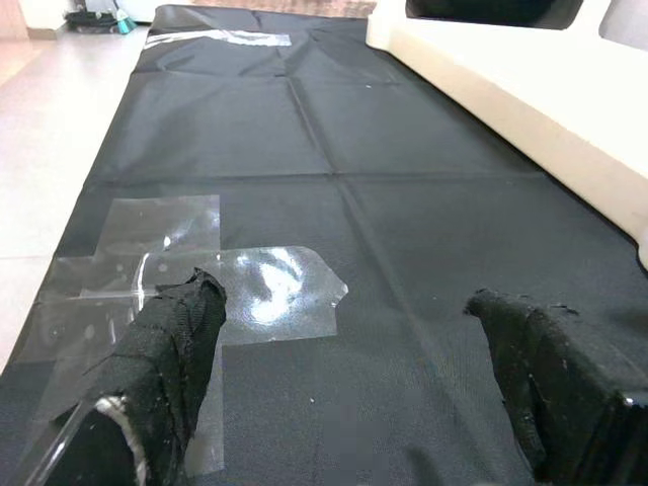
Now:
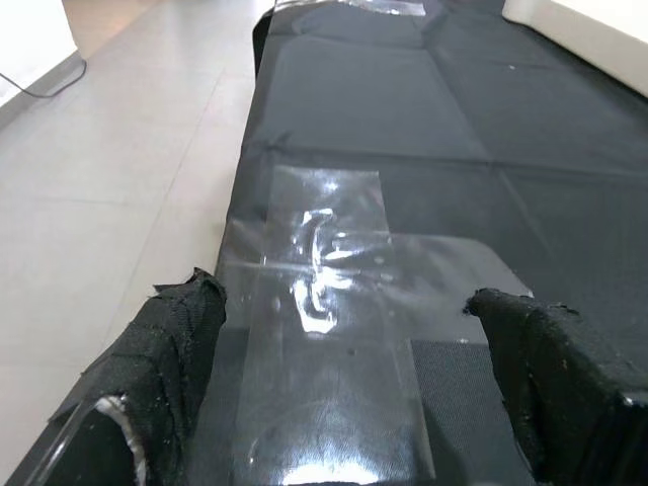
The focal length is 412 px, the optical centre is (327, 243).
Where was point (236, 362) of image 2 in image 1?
[34, 396]
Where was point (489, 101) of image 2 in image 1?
[340, 119]
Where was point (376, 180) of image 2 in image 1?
[216, 202]
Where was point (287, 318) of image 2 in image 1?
[98, 344]
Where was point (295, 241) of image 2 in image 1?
[120, 269]
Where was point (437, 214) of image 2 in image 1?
[271, 227]
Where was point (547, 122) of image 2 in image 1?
[390, 132]
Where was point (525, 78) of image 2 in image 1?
[377, 95]
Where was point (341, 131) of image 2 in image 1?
[189, 159]
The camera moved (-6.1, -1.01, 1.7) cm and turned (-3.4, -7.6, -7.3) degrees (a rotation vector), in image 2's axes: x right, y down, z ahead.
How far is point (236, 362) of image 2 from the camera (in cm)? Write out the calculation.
In image 1: (34, 396)
Lens distortion: small
With the camera's turn undone = (34, 396) rotated by (3.4, 7.6, 7.3) degrees = (100, 327)
Parallax in x = 100 - 236 = -136 px
Pixels from centre = 100 - 327 = -227 px
Depth = (focal length · move right - pixels from centre · move ahead) / parallax = (412 · (-6.1) - (-227) · 1.7) / (-136) = (-2513.2 - (-385.9)) / (-136) = -2127.3 / (-136) = 15.6 cm
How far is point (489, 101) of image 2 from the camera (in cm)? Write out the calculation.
In image 1: (340, 119)
Lens distortion: small
With the camera's turn undone = (340, 119) rotated by (3.4, 7.6, 7.3) degrees = (414, 96)
Parallax in x = 414 - 489 = -75 px
Pixels from centre = 414 - 327 = 87 px
Depth = (focal length · move right - pixels from centre · move ahead) / parallax = (412 · (-6.1) - 87 · 1.7) / (-75) = (-2513.2 - 147.9) / (-75) = -2661.1 / (-75) = 35.5 cm
